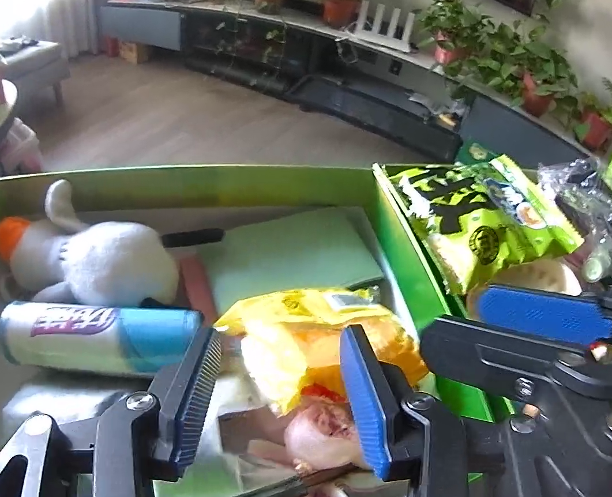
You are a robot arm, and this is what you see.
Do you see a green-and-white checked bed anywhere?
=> Nope.
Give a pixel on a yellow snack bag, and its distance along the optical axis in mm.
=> 320,327, 137 millimeters
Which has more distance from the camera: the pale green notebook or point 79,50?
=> Point 79,50.
